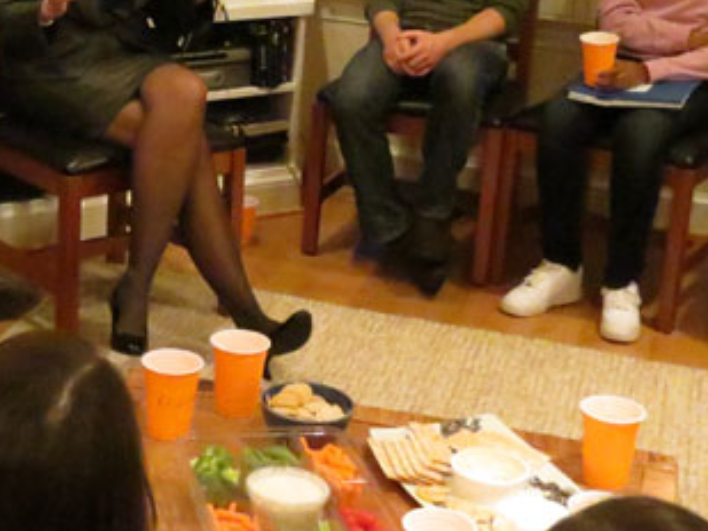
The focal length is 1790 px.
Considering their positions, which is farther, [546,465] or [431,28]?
[431,28]

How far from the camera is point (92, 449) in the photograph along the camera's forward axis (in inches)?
50.2

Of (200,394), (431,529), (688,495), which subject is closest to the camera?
(431,529)

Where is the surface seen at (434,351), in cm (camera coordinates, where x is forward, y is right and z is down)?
(377, 17, 18)

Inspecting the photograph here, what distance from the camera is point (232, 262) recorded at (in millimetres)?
3623

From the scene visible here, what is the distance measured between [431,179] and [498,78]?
0.28 metres

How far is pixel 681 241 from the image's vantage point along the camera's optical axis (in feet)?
12.8

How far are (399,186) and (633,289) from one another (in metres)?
0.74

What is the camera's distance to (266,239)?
14.4 feet

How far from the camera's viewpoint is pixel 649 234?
13.4 feet

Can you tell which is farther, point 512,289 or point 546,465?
point 512,289

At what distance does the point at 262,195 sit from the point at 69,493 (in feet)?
10.9

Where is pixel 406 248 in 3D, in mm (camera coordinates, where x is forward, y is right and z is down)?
(4106, 119, -39)

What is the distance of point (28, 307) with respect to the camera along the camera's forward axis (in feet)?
10.4

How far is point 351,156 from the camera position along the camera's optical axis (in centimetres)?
408

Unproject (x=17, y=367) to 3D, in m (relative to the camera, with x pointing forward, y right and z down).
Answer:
(1.30, -0.25, 0.07)

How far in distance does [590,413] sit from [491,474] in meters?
0.17

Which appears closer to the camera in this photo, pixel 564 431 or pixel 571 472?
pixel 571 472

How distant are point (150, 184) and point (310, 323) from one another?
423 millimetres

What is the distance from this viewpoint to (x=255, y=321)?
3577mm

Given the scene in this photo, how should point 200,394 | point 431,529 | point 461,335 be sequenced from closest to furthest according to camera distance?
point 431,529, point 200,394, point 461,335

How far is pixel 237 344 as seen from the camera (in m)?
2.51

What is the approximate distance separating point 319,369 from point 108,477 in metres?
2.35
